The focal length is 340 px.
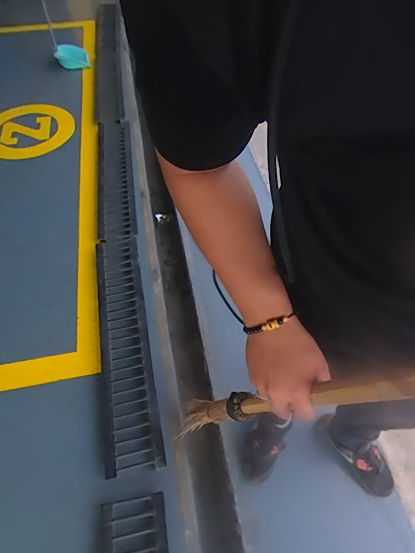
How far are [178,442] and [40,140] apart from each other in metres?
1.816

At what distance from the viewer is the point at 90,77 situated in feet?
7.256

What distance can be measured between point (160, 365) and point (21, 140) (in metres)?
1.571

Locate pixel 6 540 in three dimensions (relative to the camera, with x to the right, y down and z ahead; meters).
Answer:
(-0.662, 0.870, 1.112)

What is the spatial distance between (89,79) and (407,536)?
2713 millimetres

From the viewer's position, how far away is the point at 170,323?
1.528 m

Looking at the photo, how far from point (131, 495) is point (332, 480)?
643 millimetres

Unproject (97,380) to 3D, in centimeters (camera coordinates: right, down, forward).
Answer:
(-42.1, 39.7, 130.2)

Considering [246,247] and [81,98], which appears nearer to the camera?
[246,247]

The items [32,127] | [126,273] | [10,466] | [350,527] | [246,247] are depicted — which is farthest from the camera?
[32,127]

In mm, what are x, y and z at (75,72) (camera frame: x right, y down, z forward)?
(-840, -1293, 2193)

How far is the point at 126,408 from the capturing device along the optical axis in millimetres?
1179

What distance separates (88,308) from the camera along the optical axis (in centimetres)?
140.9

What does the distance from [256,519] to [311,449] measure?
0.931ft

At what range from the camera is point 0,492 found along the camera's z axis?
1.155 meters

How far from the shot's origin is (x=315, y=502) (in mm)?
1078

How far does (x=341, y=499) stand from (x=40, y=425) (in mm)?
1061

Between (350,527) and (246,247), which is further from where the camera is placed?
(350,527)

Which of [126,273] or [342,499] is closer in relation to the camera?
[342,499]

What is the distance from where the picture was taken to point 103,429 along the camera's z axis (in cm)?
115.5

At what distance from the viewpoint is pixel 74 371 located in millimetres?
1284

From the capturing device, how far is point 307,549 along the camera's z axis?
3.302 ft

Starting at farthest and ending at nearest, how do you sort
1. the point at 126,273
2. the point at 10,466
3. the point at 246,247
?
the point at 126,273 → the point at 10,466 → the point at 246,247
